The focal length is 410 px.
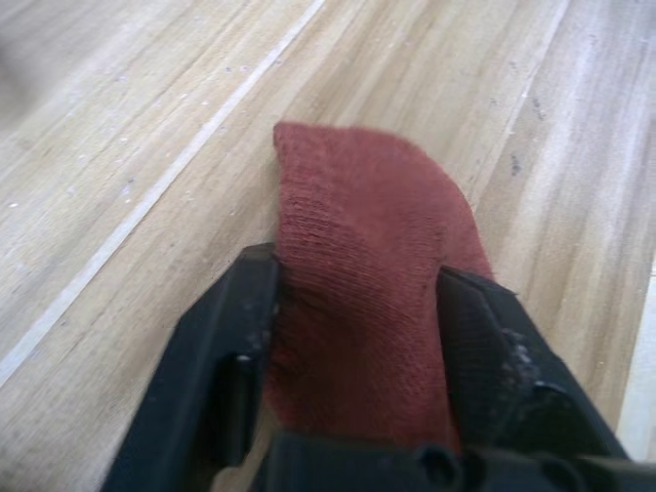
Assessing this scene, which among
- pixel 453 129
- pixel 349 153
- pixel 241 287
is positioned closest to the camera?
pixel 241 287

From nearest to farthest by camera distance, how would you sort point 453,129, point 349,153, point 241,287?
point 241,287 → point 349,153 → point 453,129

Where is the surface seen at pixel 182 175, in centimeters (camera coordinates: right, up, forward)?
(-4.2, 2.1, 11.9)

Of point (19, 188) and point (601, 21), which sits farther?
point (601, 21)

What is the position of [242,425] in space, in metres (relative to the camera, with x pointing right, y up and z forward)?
(-0.014, -0.029, 0.065)

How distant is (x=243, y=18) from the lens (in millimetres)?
144

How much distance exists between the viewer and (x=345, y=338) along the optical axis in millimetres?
85

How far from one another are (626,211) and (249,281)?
0.441 feet

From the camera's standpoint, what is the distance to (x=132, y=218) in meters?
0.113

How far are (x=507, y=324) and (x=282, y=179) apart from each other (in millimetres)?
57

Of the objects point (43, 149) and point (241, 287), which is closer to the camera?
point (241, 287)

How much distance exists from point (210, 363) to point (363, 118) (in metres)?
0.102

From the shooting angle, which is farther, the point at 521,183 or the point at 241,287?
the point at 521,183

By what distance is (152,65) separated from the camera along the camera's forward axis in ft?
0.434

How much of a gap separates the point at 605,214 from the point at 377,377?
0.105 m

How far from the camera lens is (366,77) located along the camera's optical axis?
144 millimetres

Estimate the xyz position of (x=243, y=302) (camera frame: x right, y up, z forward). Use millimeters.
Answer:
(-15, -10, 71)

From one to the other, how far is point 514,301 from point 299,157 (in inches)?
2.26

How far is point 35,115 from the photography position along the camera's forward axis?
122 mm

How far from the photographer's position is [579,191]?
13.8 centimetres

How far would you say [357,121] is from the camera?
13.6 centimetres

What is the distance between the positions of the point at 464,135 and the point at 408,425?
10.1 cm

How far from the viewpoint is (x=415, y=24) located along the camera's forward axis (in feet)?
0.514
